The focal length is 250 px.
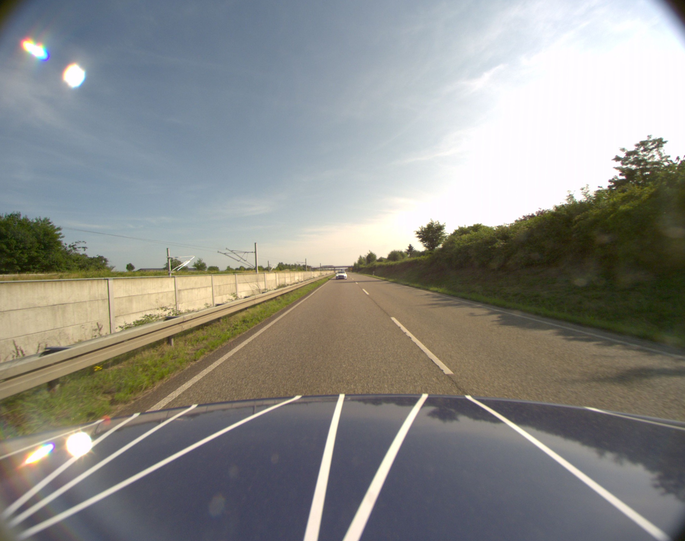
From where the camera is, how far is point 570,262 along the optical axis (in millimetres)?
12434

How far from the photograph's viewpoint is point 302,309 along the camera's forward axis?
35.0ft

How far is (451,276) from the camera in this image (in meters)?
21.5

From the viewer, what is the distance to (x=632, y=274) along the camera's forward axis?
8.84 m

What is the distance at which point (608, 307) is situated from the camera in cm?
758

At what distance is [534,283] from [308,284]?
59.1ft

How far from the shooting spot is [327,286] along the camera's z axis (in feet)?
79.7

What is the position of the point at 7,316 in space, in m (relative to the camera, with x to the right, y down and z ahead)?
(-12.16, 1.65, 8.93)

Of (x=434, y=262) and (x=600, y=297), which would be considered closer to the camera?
(x=600, y=297)

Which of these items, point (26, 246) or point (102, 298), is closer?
point (102, 298)

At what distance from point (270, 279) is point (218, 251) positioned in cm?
831

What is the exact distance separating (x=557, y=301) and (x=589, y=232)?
4394 millimetres

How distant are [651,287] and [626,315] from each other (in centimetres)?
190

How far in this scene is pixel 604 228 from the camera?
10816 mm

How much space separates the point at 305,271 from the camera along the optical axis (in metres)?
75.3

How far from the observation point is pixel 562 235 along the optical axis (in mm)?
13215

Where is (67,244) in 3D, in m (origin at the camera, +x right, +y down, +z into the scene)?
(-51.60, -4.81, 46.15)

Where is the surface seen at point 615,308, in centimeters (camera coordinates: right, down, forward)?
(823, 115, 740)

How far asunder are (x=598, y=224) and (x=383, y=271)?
46079 millimetres

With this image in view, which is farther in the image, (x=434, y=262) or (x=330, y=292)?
(x=434, y=262)

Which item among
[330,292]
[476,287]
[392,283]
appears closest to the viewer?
[476,287]

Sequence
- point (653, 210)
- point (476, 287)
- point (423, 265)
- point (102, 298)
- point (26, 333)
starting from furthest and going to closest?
point (423, 265)
point (476, 287)
point (102, 298)
point (26, 333)
point (653, 210)

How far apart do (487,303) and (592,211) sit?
6.93m
